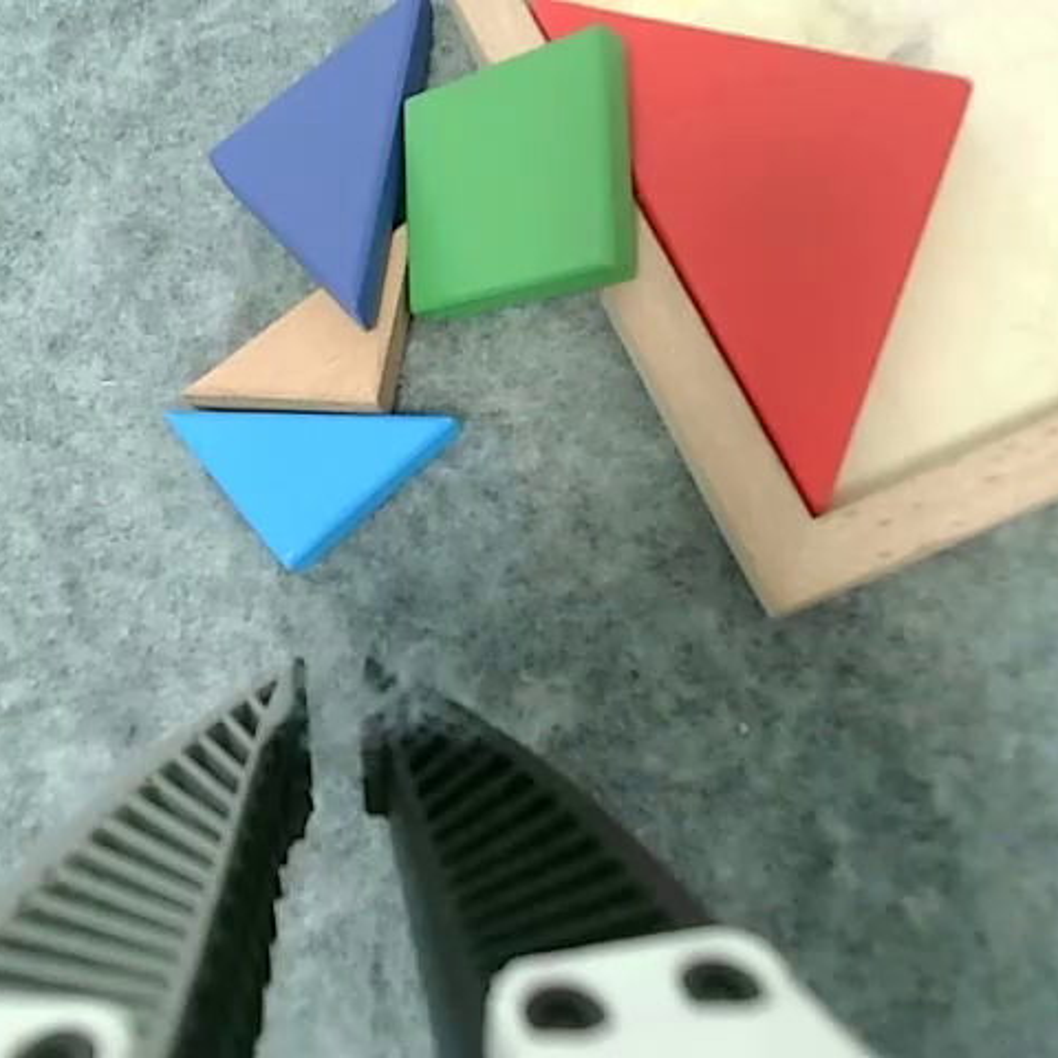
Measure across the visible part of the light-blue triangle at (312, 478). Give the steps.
Actual size ≈ 2.3 cm
Edges: (312, 415), (312, 560)
Size in pixels = 560 − 415 = 145 px
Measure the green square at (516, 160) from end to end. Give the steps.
Actual size ≈ 3.7 cm
Edges: (510, 61), (525, 300)
Size in pixels = √((525 − 510)² + (300 − 61)²) = 239 px
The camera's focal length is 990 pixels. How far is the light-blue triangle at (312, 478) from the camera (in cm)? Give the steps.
Distance = focal length × actual size ÷ size in pixels = 990 × 2.3 ÷ 145 = 15.7 cm
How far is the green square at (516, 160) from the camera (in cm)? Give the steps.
Distance = focal length × actual size ÷ size in pixels = 990 × 3.7 ÷ 239 = 15.3 cm
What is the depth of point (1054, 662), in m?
0.134
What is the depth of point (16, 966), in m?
0.082
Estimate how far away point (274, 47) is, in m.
0.188
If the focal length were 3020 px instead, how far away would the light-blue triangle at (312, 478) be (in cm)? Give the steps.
Distance = focal length × actual size ÷ size in pixels = 3020 × 2.3 ÷ 145 = 47.9 cm
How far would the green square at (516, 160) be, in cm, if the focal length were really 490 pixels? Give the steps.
Distance = focal length × actual size ÷ size in pixels = 490 × 3.7 ÷ 239 = 7.6 cm
